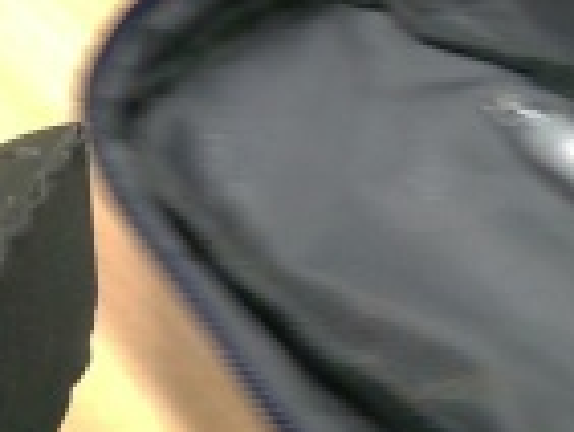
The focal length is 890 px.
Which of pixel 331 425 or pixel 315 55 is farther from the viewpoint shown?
pixel 315 55

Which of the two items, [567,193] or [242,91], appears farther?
[242,91]

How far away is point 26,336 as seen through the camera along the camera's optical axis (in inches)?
3.13

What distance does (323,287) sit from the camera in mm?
184

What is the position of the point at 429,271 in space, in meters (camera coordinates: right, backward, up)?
(0.029, -0.185, -0.011)

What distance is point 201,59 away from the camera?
8.49 inches

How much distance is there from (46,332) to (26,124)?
16.9 cm

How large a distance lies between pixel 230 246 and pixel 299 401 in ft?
0.118

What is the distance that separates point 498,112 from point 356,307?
62 mm

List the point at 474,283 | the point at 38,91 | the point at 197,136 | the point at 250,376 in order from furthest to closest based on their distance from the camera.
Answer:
the point at 38,91, the point at 197,136, the point at 474,283, the point at 250,376

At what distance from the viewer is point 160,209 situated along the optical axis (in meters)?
0.182

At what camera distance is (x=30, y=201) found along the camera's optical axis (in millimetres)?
82

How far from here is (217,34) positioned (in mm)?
217

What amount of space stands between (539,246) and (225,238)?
6.6 centimetres

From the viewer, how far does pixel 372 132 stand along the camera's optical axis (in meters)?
0.209

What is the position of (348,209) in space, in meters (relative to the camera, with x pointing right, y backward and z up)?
(0.013, -0.196, 0.002)

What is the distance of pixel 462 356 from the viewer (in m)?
0.173

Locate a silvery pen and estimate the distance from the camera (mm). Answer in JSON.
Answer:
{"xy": [563, 148], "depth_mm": 196}
